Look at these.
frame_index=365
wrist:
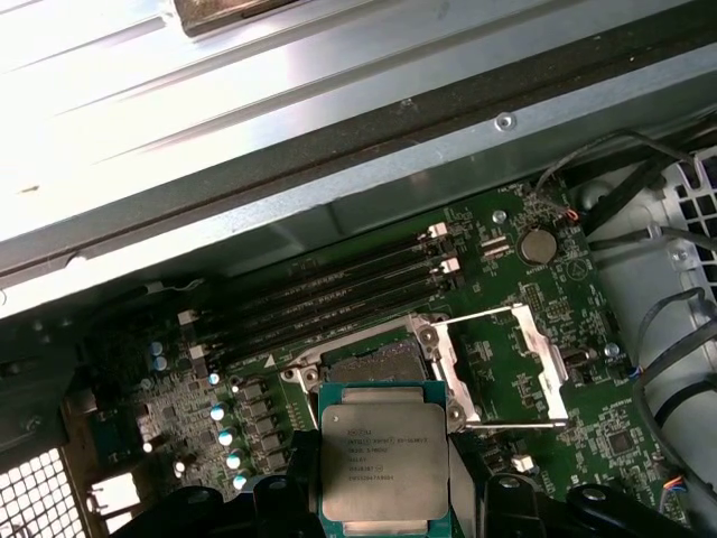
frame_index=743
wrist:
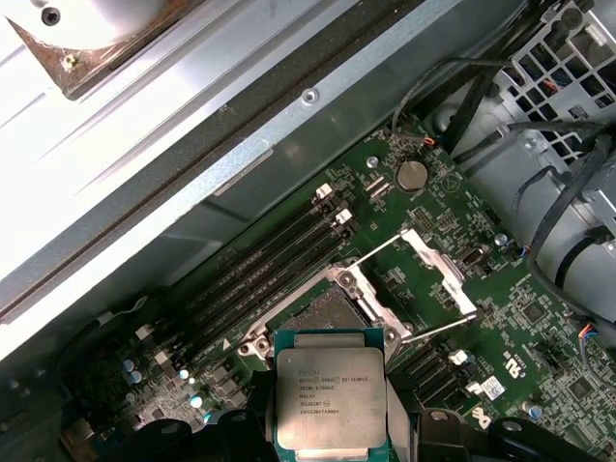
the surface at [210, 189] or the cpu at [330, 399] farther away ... The cpu at [330, 399]
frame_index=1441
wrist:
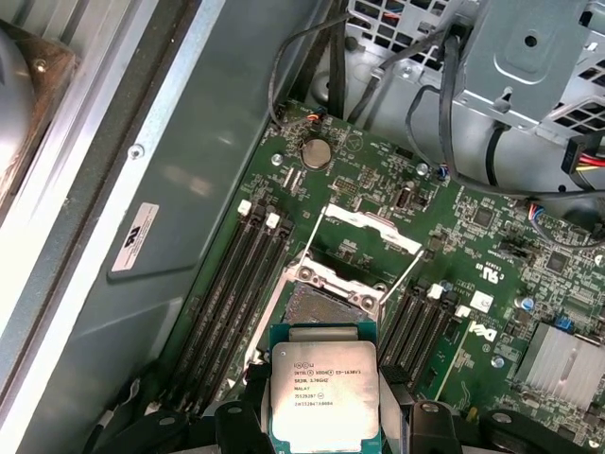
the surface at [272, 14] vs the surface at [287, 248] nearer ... The surface at [272, 14]
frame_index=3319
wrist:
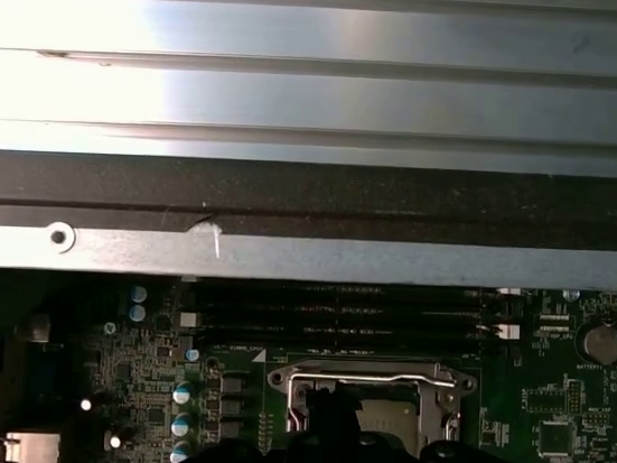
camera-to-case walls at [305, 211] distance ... 7.0 centimeters
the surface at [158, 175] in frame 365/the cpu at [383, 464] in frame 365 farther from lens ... The surface at [158, 175] in frame 365
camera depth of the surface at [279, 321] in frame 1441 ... 25.7 centimeters
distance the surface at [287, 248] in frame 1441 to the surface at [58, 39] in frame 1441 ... 24.8 centimeters
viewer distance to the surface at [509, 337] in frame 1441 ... 25.3 centimeters
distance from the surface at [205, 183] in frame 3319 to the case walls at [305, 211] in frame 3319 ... 1.6 centimeters
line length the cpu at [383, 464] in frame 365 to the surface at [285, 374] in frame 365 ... 12.4 centimeters
